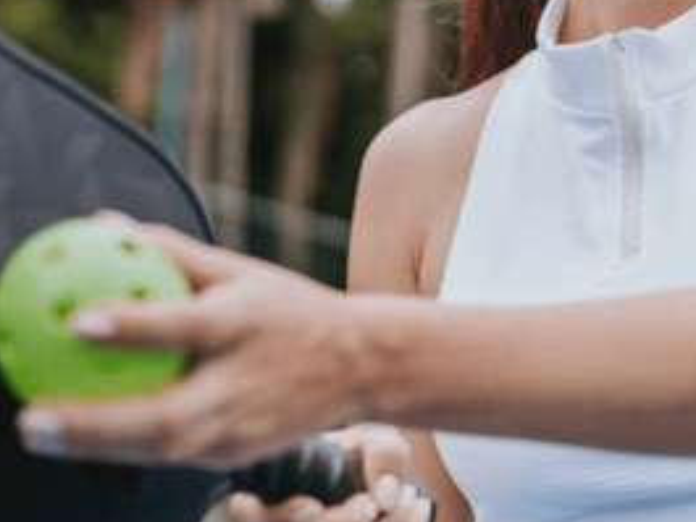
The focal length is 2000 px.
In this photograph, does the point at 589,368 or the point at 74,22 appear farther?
the point at 74,22

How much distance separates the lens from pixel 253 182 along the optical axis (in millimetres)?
25427

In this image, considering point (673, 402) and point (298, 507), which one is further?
point (298, 507)

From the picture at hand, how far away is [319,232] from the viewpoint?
13.1 m

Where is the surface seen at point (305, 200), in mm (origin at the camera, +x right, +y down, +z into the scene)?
(-508, -730, 24208)

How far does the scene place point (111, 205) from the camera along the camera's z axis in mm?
1257

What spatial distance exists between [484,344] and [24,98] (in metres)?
0.35

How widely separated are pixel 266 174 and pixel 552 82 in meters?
23.7

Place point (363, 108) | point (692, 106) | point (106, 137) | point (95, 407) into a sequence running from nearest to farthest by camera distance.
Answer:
point (95, 407)
point (106, 137)
point (692, 106)
point (363, 108)

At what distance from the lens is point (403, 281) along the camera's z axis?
175cm

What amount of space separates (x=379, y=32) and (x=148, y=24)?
6.22m

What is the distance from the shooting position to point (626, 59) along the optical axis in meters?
1.57

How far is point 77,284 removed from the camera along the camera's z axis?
3.36 ft

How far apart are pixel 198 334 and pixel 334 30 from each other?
79.6 feet

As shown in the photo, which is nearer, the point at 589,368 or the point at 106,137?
the point at 589,368

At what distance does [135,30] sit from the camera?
1968 cm

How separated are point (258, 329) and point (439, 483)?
0.79 meters

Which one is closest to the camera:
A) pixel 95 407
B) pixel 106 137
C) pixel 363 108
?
pixel 95 407

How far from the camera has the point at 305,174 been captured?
23.7 metres

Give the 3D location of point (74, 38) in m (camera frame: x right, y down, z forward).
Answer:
(-3.49, -2.85, 25.61)

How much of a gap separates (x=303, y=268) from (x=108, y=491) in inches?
455

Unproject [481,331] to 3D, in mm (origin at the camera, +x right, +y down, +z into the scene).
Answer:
(69, 36, 1030)

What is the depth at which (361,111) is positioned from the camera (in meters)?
25.3
